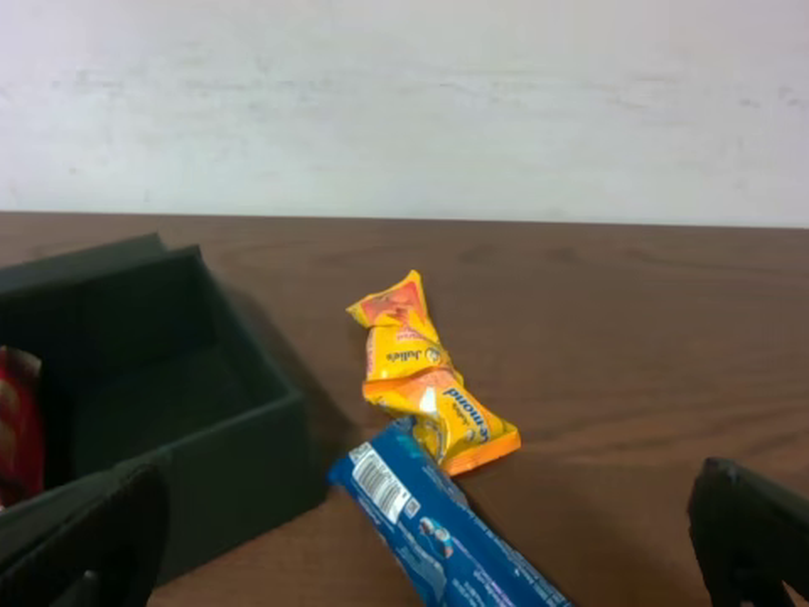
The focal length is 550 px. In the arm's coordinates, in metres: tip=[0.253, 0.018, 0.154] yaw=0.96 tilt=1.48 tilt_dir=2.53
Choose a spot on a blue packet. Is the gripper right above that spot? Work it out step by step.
Blue packet: at (466, 570)
Where the gripper would land: below the image
Error right in the image ≈ 0.014 m
Error up in the image ≈ 0.071 m
Image right, in the arm's axes = (cos(yaw), sin(yaw)) = (cos(0.96), sin(0.96)) = (0.574, 0.819)
Image up, in the arm's axes = (-sin(yaw), cos(yaw)) = (-0.819, 0.574)
Move = error right * image right + error up * image up = 0.014 * (0.574, 0.819) + 0.071 * (-0.819, 0.574) = (-0.050, 0.052) m
Goal = tip + move = (0.253, 0.018) + (-0.050, 0.052) = (0.203, 0.070) m
Length of the move = sqrt((-0.050)^2 + 0.052^2) = 0.072 m
Lined up (within 0.02 m)? 0.072 >= 0.02, so no
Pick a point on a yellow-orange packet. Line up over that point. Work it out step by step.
Yellow-orange packet: at (413, 386)
Where the gripper would land: below the image
Error right in the image ≈ -0.009 m
Error up in the image ≈ 0.188 m
Image right, in the arm's axes = (cos(yaw), sin(yaw)) = (cos(0.96), sin(0.96)) = (0.574, 0.819)
Image up, in the arm's axes = (-sin(yaw), cos(yaw)) = (-0.819, 0.574)
Move = error right * image right + error up * image up = -0.009 * (0.574, 0.819) + 0.188 * (-0.819, 0.574) = (-0.159, 0.101) m
Goal = tip + move = (0.253, 0.018) + (-0.159, 0.101) = (0.094, 0.119) m
Length of the move = sqrt((-0.159)^2 + 0.101^2) = 0.188 m
Lined up before the move (within 0.02 m)? 0.188 >= 0.02, so no
